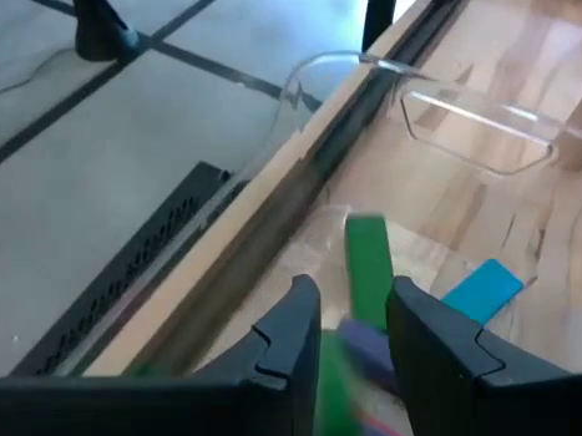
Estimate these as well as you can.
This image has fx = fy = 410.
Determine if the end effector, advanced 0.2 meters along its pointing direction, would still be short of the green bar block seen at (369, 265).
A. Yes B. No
B.
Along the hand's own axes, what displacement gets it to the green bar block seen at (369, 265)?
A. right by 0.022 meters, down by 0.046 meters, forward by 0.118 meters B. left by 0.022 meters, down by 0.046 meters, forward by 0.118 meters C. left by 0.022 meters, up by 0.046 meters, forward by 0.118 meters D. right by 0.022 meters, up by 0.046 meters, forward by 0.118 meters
A.
